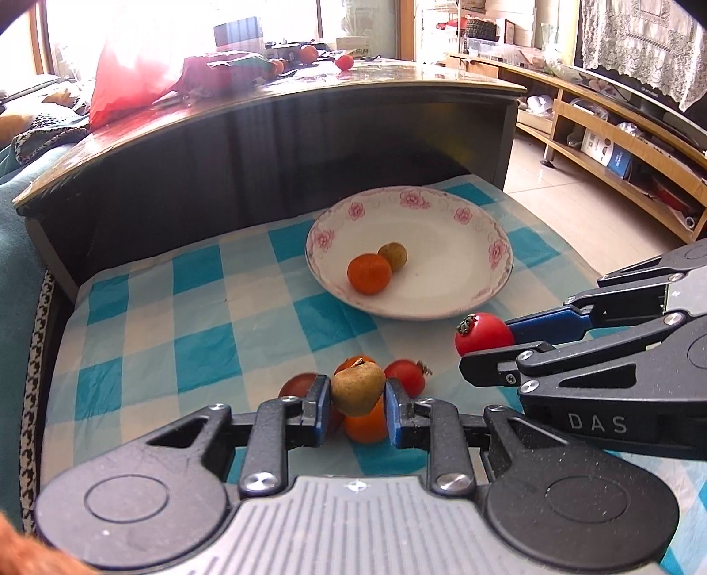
* **the white flowered plate at pixel (469, 283) depth value:** 10.9 inches
* **the red bag at pixel (133, 84) camera range:** 15.4 inches
* **depth reading for the small brown pear-like fruit at pixel (357, 388):** 5.5 inches
